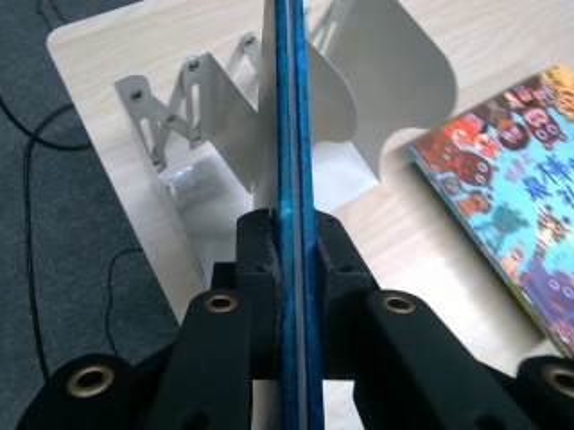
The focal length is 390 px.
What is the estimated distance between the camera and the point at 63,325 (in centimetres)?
92.4

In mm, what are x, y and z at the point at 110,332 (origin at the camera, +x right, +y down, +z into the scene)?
(-445, 296, 940)

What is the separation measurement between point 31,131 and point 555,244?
1226 mm

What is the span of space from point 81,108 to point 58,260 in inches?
27.73

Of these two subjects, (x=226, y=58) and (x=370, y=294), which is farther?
(x=226, y=58)

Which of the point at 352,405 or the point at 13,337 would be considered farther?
the point at 13,337

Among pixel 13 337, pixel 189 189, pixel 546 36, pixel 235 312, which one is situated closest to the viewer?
pixel 235 312

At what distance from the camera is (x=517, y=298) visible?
44.9cm

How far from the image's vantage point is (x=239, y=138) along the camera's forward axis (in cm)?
35.2

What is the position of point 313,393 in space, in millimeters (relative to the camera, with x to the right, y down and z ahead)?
(5, 34, 74)

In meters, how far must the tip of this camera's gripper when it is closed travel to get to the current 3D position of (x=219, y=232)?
0.298

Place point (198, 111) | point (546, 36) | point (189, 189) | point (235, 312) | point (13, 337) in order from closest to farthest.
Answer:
1. point (235, 312)
2. point (198, 111)
3. point (189, 189)
4. point (546, 36)
5. point (13, 337)

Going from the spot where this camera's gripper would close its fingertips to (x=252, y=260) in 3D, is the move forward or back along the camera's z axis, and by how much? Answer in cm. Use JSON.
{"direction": "back", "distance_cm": 3.0}

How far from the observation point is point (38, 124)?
42.06 inches

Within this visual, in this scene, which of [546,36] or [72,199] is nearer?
[546,36]

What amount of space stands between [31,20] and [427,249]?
4.513 feet

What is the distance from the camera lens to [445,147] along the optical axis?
1.468 ft

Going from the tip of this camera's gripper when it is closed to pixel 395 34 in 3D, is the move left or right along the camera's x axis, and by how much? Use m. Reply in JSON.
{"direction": "right", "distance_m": 0.090}

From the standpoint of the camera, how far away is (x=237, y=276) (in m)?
0.079

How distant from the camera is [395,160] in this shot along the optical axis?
472mm

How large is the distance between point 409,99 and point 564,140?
0.255m

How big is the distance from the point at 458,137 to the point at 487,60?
17.2cm

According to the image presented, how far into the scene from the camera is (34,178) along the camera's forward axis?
1.020 m

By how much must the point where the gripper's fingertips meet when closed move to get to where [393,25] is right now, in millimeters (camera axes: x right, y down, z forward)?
(87, -162, 212)

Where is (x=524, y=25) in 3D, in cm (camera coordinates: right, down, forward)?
(33.6, -27.0, 58.4)

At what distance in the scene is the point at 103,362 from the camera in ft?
0.192

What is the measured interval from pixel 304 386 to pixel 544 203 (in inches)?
18.47
